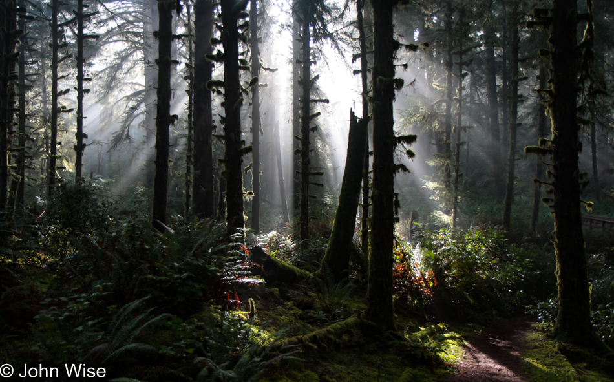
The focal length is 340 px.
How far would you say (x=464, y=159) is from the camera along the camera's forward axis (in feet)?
118

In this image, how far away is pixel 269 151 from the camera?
99.9 ft

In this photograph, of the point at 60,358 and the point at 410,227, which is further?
the point at 410,227

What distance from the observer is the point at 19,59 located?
59.0ft

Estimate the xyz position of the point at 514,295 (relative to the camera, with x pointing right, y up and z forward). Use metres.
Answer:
(6.23, -3.14, 10.16)

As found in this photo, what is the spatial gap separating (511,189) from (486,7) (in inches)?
476

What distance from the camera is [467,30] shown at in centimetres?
983

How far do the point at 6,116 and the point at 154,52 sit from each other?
63.5 feet

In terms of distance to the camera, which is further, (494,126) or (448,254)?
(494,126)

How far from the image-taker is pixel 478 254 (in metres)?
10.3

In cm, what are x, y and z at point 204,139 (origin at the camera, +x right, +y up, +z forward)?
(-380, 190, 1259)

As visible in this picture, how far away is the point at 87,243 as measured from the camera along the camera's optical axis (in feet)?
15.9

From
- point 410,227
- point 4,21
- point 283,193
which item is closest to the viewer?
point 4,21

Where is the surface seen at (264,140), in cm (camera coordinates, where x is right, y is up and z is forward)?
(-420, 500, 3366)

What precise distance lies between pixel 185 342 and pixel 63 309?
144 cm

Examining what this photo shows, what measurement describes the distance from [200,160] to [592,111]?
445 inches

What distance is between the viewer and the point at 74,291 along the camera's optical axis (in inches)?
169

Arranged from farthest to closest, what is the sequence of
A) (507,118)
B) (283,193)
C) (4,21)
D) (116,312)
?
(507,118)
(283,193)
(4,21)
(116,312)

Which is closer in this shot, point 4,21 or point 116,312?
point 116,312

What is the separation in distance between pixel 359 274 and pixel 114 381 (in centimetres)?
706

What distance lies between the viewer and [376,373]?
4.37 metres

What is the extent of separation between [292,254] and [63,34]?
15658 mm

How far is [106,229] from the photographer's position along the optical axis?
8.14 meters
